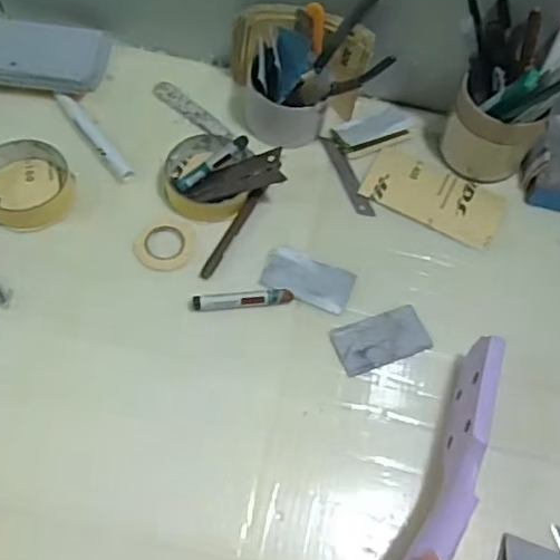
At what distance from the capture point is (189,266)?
0.546 metres

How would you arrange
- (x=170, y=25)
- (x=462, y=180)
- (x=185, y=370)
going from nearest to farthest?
(x=185, y=370), (x=462, y=180), (x=170, y=25)

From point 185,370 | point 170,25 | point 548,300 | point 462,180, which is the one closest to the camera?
point 185,370

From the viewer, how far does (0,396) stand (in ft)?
1.623

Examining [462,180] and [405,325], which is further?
[462,180]

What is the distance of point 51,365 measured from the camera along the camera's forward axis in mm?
505

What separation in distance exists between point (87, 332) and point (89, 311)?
1.8 centimetres

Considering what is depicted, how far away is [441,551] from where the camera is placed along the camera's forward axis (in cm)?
39.8

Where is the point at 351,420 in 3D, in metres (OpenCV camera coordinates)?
(0.055, 0.108, 0.498)

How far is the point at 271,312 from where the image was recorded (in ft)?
1.731

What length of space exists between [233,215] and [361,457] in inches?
9.11

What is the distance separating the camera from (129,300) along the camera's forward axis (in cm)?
52.7

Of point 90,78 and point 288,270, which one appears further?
point 90,78

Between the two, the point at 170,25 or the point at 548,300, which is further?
the point at 170,25

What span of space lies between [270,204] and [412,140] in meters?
0.163

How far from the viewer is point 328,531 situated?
0.460 metres

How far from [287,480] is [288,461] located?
0.014 metres

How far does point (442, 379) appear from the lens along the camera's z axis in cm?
51.8

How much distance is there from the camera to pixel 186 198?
22.73 inches

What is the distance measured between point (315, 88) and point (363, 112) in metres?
0.096

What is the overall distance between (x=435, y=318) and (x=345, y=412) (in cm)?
11.5

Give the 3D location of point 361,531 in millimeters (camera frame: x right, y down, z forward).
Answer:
(59, 180, 461)

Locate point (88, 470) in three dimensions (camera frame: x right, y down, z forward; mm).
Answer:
(-144, 144, 480)
